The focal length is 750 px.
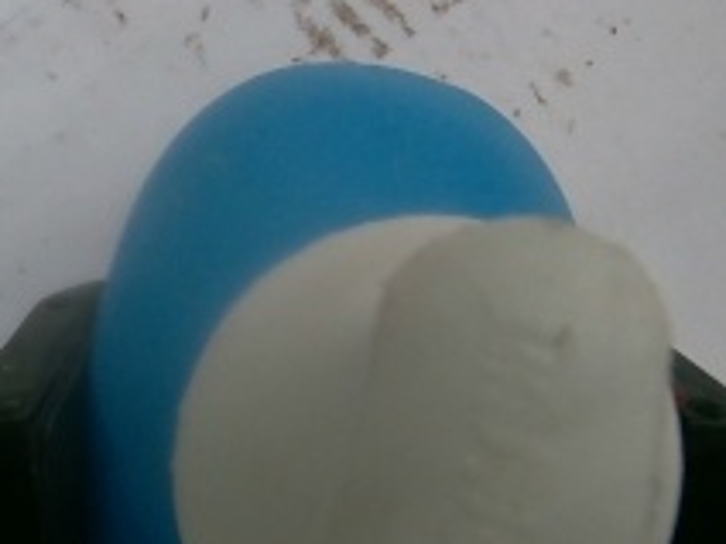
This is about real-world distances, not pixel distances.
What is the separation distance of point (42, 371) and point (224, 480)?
29 millimetres

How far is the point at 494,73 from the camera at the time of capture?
0.247 metres

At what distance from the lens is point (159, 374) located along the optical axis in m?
0.073

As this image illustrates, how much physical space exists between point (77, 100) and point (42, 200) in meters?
0.032

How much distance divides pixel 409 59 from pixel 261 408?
0.198 metres

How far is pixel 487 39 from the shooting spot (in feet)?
0.808

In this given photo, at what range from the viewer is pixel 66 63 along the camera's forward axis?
219 millimetres

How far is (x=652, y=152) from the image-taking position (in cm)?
25.8

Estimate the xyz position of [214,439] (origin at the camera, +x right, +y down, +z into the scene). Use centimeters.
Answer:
(-1.3, 1.4, 6.1)

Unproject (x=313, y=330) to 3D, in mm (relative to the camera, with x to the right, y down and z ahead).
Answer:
(-4, 5, 61)

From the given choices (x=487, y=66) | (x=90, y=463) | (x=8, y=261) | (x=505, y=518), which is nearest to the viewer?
(x=505, y=518)

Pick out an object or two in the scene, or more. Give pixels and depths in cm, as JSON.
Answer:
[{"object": "white cap", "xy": [446, 443], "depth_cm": 5.8}]

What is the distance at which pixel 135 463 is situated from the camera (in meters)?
0.073

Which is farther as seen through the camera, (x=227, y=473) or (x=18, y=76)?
(x=18, y=76)

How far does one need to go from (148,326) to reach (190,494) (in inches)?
0.80

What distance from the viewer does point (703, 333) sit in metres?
0.263

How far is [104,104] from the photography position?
0.221 meters

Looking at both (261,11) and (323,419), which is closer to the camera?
(323,419)
